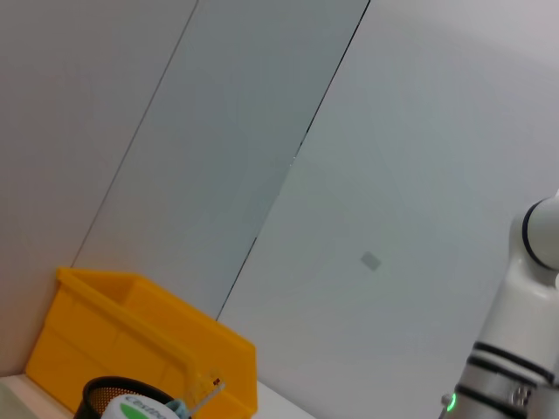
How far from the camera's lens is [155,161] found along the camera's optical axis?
609mm

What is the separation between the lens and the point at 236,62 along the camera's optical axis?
0.669 meters

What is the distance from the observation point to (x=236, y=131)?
735 mm

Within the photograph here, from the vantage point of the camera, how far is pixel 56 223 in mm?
515

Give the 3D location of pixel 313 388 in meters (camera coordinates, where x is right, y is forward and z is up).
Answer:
(0.065, 0.878, -0.289)

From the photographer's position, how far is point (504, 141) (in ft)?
2.764

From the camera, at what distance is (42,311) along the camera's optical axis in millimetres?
549

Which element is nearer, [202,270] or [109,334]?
[109,334]

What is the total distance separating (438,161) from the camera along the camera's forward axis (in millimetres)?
866

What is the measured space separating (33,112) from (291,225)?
0.543m

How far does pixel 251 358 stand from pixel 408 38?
608mm

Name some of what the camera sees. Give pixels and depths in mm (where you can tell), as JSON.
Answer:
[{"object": "green-and-white cap", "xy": [139, 410]}, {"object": "yellow bin", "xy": [148, 348], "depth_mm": 500}]

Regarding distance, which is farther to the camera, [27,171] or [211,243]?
[211,243]

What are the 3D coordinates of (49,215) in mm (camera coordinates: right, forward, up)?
(-210, 504, -3)

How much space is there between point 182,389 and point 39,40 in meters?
0.318

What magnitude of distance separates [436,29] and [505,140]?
22.1 centimetres

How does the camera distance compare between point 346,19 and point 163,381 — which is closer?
point 163,381

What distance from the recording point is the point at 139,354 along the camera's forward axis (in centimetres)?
50.3
